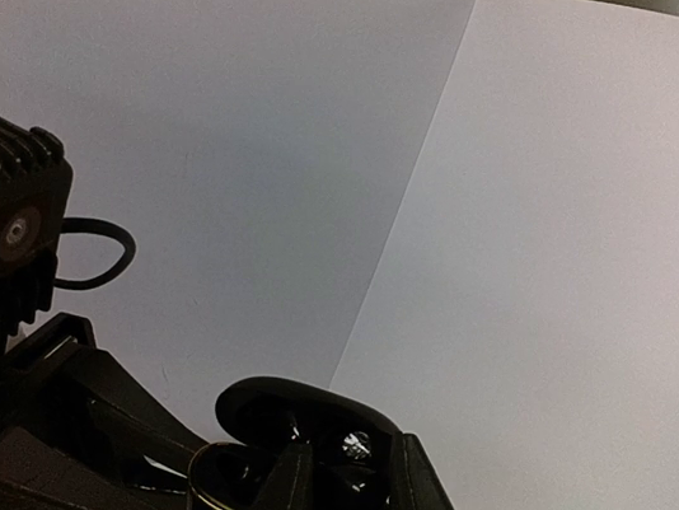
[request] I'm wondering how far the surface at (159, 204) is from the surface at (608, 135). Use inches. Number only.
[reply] 23.6
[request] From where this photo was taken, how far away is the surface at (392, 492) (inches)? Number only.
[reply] 3.1
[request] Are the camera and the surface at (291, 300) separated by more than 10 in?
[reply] Yes
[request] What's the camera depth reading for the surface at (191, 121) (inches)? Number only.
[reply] 17.7
